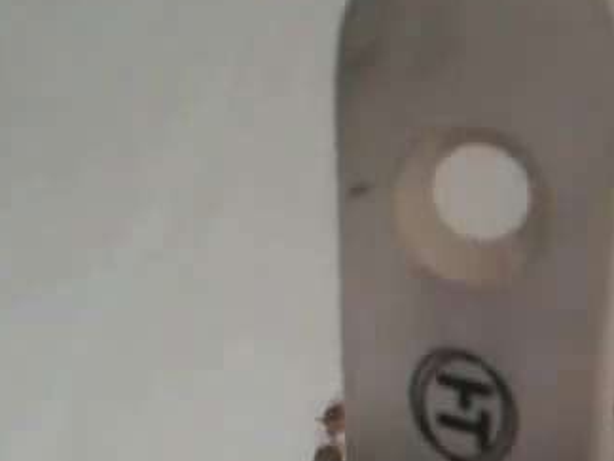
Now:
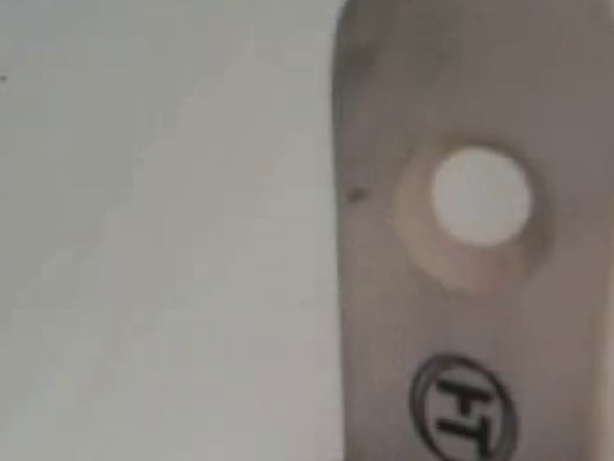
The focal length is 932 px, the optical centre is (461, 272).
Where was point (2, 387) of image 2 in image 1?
[108, 197]
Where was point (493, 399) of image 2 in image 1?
moved
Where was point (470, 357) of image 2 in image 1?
moved
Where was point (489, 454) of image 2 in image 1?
moved
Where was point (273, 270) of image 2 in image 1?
hidden
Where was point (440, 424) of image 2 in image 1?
moved
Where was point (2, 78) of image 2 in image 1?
out of view
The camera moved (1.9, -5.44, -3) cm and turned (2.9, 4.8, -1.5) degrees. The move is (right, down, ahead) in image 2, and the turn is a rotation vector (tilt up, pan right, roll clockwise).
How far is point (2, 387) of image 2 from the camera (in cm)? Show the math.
Same point in image 1: (108, 197)
Lens distortion: small
Without the rotation = (108, 197) rotated by (-2.9, -4.8, 1.5) degrees = (18, 232)
Disparity in y = 232 - 387 = -155 px
Pixels from centre = 232 - 272 = -40 px
Depth = (focal length * move down - pixels from centre * move ahead) / disparity = (932 * (-5.44) - (-40) * (-3)) / (-155) = (-5070.08 - 120) / (-155) = -5190.08 / (-155) = 33.5 cm
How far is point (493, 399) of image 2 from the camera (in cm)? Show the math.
Same point in image 1: it moved, so can't triangulate
Depth by eye: about 7.8 cm
